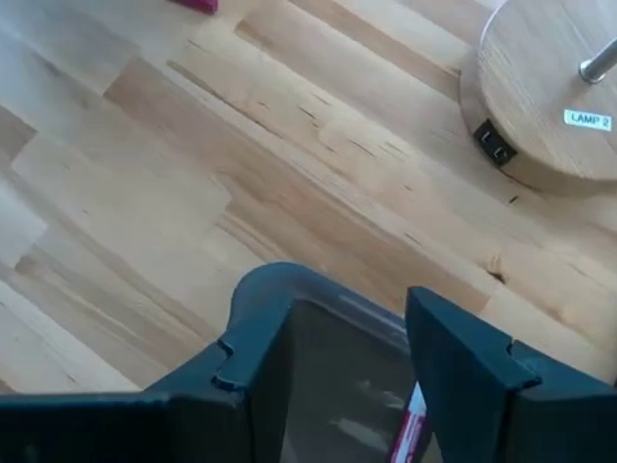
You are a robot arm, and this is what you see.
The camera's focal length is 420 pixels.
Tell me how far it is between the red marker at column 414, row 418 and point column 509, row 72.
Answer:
21.4 cm
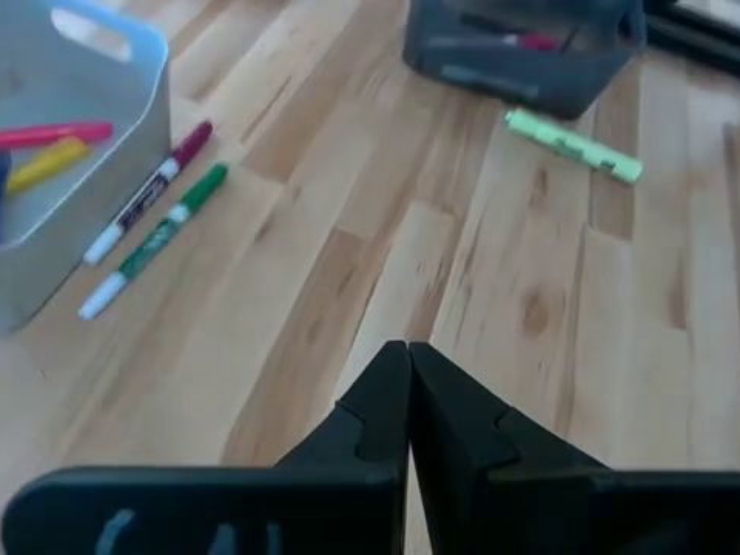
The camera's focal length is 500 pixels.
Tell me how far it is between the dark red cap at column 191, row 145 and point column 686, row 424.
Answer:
38.2 cm
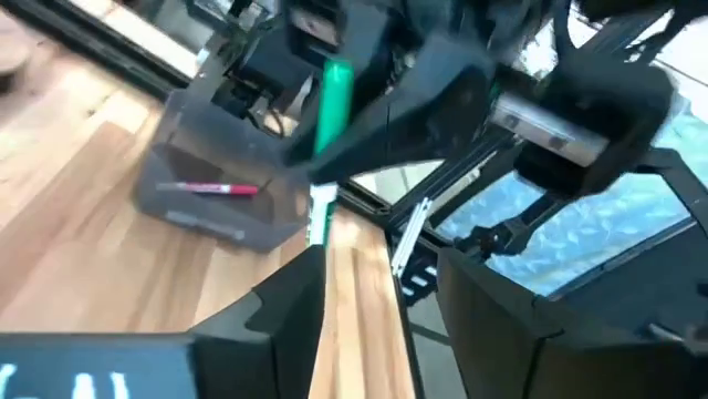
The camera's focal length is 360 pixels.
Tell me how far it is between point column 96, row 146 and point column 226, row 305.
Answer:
22.5 cm
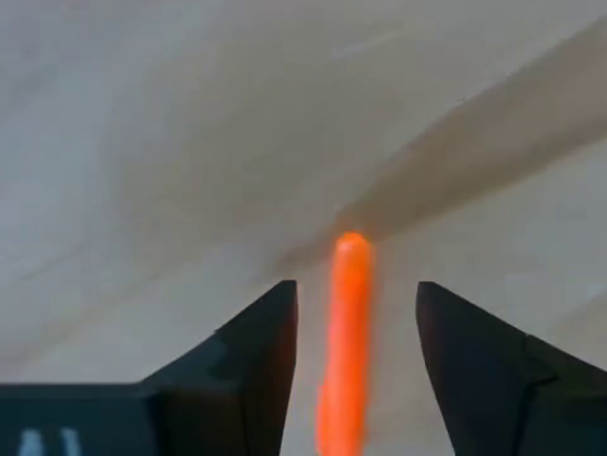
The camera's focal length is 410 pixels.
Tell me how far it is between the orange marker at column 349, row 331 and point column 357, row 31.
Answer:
8.5 cm
